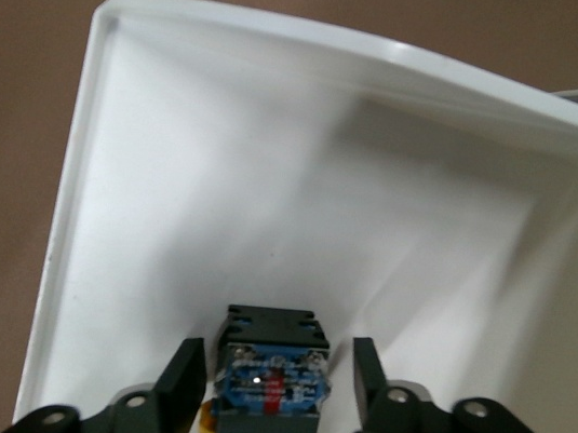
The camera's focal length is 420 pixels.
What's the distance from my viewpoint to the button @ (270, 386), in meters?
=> That's 0.134 m.
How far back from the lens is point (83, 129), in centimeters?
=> It's about 13.1 cm away.
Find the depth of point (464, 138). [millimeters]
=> Approximately 151 mm.
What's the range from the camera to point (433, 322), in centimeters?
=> That's 17.1 cm.
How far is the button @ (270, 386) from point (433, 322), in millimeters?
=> It's about 76 mm.
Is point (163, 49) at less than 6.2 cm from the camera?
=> No.
